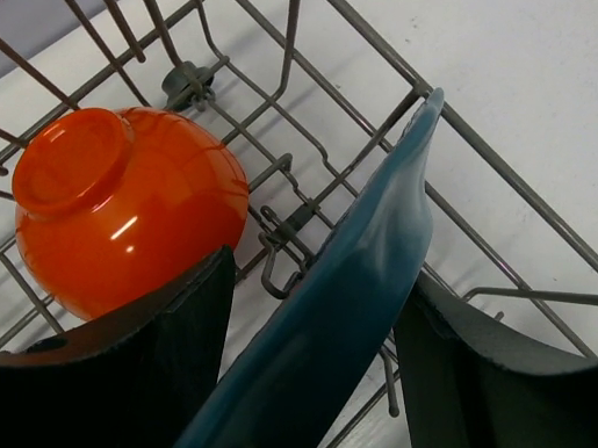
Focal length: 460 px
gripper lateral delta to the orange bowl at <130, 194> = 0.08 m left
TCP approach distance the orange bowl at <130, 194> = 0.04 m
